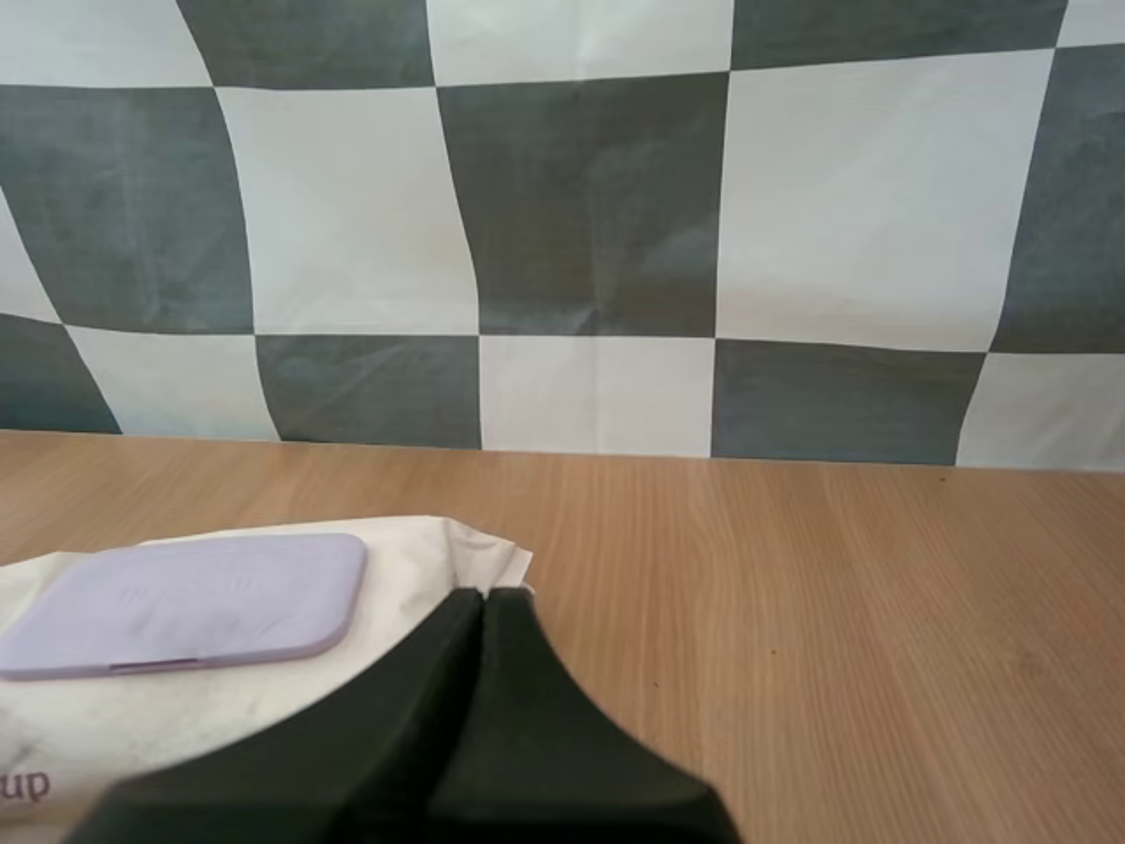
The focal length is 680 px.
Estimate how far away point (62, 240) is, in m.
0.46
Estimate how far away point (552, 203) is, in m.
0.40
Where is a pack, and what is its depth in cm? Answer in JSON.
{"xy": [266, 653], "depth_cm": 21.2}
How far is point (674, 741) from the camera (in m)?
0.27
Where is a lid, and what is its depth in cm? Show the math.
Position in the image: (185, 603)
Endpoints: (19, 618), (358, 591)
Span in the image = sqrt((358 - 19)^2 + (618 - 591)^2) = 340 px
Physical span: about 11.2 cm
Depth = focal length * physical span / span in the image = 680 * 11.2 / 340 = 22.4 cm
